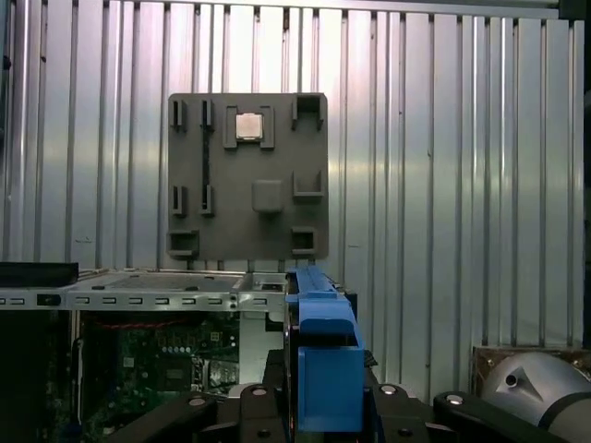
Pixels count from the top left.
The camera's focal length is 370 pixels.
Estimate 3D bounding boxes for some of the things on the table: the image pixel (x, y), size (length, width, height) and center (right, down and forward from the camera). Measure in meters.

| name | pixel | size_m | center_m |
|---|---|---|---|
| gray plastic tray | [248, 173] | [0.213, 0.205, 0.147] | [-0.058, -0.060, 0.414] |

